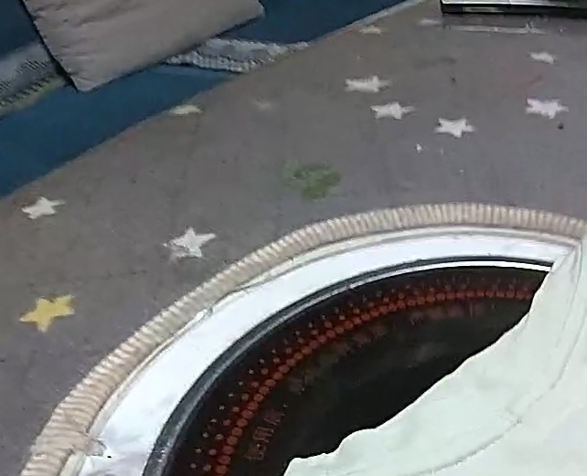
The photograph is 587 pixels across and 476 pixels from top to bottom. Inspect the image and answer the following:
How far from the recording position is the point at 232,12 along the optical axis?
1.822 metres

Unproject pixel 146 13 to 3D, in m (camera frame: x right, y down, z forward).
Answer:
(-0.351, -0.594, 1.680)

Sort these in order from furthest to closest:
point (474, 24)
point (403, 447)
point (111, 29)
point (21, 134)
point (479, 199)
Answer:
point (111, 29), point (21, 134), point (474, 24), point (479, 199), point (403, 447)

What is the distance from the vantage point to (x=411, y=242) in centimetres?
31.4

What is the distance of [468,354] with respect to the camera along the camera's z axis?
0.826 feet

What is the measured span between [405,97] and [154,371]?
10.75 inches

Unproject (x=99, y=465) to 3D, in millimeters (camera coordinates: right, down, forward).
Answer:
(-67, 80, 222)

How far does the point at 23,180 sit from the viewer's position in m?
1.237

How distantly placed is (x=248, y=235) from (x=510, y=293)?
12.7cm

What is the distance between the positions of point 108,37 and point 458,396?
5.234ft

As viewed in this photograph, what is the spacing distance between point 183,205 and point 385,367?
0.160 m

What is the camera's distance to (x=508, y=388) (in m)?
0.227

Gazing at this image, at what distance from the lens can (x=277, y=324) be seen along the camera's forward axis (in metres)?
0.277

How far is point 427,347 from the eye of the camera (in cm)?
25.7

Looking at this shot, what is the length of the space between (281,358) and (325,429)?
4.1 cm

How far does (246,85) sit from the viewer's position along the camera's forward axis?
501 millimetres

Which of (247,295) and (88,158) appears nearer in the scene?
(247,295)

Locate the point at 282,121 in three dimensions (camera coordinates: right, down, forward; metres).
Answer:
(-0.005, -0.075, 0.435)

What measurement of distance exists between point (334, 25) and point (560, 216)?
1.478 m

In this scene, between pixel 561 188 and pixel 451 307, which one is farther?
pixel 561 188

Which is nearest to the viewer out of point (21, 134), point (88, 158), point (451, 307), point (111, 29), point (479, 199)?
point (451, 307)

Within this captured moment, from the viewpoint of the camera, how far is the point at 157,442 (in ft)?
0.755

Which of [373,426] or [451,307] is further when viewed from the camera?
[451,307]
